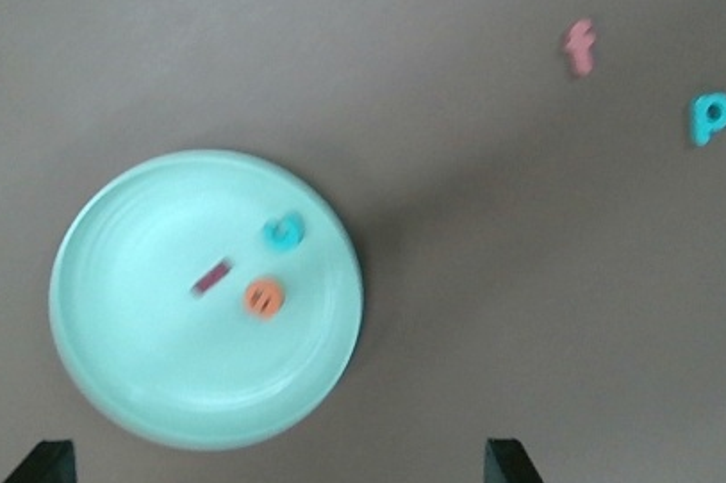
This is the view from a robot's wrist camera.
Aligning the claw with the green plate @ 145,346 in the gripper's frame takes 11 cm left and 7 cm down.
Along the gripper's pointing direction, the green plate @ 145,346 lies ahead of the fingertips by 29 cm.
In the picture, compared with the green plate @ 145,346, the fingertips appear lower.
